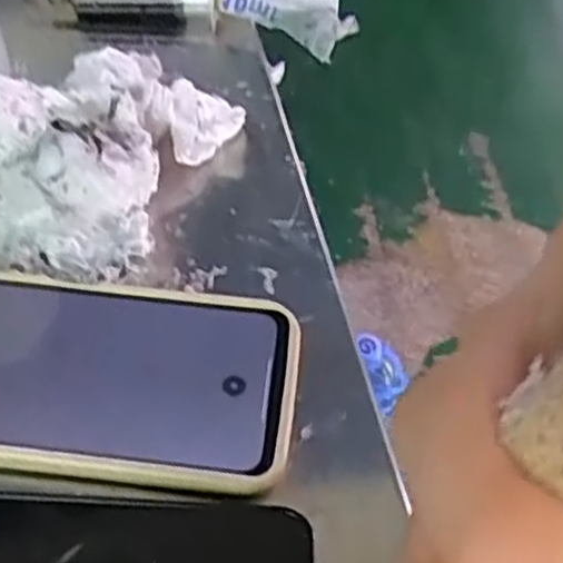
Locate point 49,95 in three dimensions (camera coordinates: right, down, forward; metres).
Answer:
(-0.100, -0.080, 0.374)

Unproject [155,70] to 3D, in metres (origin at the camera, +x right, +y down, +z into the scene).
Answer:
(-0.062, -0.103, 0.428)

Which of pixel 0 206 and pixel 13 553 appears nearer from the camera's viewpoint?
pixel 13 553

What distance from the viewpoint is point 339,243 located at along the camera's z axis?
132.5 cm

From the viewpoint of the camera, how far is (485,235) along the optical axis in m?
1.353

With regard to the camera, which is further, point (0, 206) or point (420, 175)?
point (420, 175)

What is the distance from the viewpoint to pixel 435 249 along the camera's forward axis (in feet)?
4.366

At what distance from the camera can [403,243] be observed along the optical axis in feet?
4.352

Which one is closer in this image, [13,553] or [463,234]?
[13,553]

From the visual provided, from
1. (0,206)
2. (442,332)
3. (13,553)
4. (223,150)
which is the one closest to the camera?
(13,553)

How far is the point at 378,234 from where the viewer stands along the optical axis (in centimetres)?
132.8

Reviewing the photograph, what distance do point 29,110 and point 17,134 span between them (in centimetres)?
1.5

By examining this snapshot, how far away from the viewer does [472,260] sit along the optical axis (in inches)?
52.52

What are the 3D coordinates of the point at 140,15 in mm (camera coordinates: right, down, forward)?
(-76, -143, 470)

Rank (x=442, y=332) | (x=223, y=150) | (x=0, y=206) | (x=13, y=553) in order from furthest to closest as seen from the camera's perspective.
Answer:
(x=442, y=332), (x=223, y=150), (x=0, y=206), (x=13, y=553)

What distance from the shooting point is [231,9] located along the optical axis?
462 millimetres

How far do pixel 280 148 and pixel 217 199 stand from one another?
0.044 m

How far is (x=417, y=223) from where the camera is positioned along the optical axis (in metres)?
1.355

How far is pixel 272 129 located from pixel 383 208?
93.6 cm

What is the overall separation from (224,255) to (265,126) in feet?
0.268

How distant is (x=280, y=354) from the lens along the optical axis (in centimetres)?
33.8

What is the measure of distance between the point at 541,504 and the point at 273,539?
20.2cm

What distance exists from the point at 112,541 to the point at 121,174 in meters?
0.146
